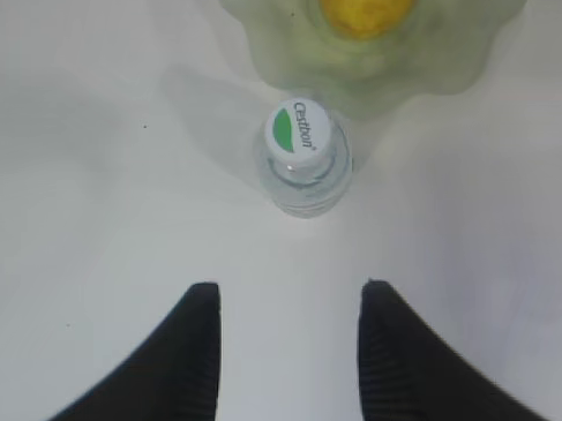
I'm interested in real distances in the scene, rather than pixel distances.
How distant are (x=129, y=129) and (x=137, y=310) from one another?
0.463ft

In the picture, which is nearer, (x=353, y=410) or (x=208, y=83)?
(x=353, y=410)

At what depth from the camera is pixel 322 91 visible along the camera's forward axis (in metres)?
0.44

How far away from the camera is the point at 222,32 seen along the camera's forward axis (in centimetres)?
45.3

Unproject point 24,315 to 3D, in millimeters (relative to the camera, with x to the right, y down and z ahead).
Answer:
(-194, 79, 439)

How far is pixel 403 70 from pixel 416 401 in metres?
0.39

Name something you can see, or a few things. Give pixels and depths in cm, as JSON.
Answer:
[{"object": "upright bottle", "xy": [304, 163], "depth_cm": 26.1}, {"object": "plate", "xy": [256, 31], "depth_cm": 42.1}]

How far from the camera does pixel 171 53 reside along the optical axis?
1.489ft

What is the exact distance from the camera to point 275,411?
0.42 m

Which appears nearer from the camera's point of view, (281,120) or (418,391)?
(418,391)

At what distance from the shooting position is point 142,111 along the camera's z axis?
450 mm

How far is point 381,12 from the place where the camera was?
0.40m

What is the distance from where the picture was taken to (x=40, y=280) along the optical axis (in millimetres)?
441

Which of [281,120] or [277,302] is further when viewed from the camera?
[277,302]

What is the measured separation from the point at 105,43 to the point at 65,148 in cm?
9.2

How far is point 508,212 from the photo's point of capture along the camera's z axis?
42.6 cm

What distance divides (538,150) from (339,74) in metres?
0.16

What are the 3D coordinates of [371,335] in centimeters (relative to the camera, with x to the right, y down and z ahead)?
(1.7, 2.3, 10.8)
